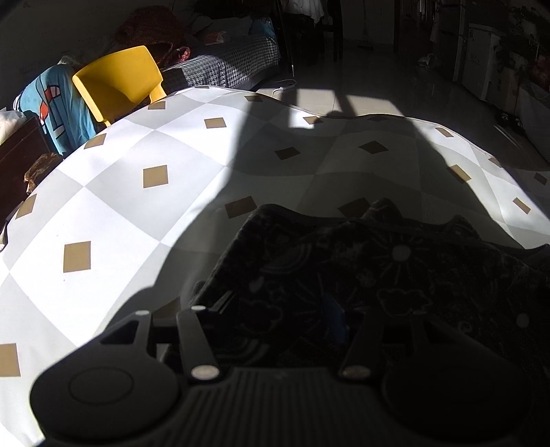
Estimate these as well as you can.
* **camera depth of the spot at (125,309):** 9.6 in
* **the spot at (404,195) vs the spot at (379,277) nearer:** the spot at (379,277)
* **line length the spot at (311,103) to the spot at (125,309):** 48.0 in
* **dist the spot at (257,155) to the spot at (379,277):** 13.3 in
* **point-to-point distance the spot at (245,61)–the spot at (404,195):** 48.1 in
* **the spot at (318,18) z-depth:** 61.0 in
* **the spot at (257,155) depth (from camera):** 17.4 in
